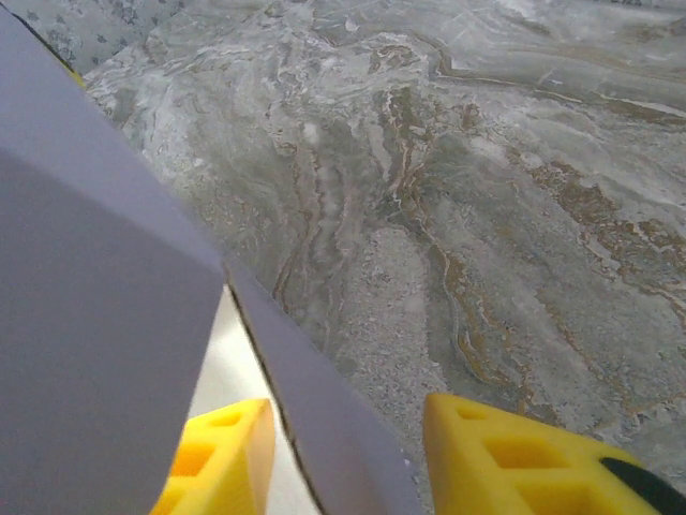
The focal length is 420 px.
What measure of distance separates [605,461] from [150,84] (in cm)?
60.3

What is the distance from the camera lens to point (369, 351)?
24.4cm

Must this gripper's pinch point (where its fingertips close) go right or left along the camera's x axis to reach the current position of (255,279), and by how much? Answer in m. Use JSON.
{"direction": "left", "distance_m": 0.064}

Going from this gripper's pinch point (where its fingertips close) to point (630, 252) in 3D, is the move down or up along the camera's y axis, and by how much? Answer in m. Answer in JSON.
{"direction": "up", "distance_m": 0.038}

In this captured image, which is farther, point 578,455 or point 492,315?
point 492,315

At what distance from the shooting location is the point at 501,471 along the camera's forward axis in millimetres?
60

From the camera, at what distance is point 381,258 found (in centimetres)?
27.9

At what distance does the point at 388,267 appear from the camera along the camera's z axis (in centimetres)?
27.4

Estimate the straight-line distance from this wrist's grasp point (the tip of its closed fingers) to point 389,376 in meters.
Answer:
0.14

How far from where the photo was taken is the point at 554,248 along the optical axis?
0.25 meters

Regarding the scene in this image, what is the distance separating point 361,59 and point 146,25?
0.45 m

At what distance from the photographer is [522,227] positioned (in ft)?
0.86

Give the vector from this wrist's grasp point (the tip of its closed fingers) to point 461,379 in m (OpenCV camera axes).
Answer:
(0.061, 0.029, 0.128)

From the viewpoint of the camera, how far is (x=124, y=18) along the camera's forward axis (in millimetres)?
644

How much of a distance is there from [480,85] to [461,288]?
0.20 metres

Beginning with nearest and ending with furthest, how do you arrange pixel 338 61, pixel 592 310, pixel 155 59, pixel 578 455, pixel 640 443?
pixel 578 455 → pixel 640 443 → pixel 592 310 → pixel 338 61 → pixel 155 59

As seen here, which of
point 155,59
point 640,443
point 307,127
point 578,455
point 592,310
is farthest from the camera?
point 155,59

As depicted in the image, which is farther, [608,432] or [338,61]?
[338,61]

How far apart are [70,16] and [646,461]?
0.80 metres

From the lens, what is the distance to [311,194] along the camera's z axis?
1.089 ft

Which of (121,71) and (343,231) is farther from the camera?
(121,71)

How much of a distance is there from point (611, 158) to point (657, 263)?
0.08m

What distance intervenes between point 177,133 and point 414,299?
32.8cm

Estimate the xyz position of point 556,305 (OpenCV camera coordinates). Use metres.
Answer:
(0.117, 0.026, 0.229)

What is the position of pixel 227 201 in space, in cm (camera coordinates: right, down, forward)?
(-9.9, -4.8, 35.6)

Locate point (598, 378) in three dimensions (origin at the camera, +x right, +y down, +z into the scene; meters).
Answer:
(0.125, 0.059, 0.204)

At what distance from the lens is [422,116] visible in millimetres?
349
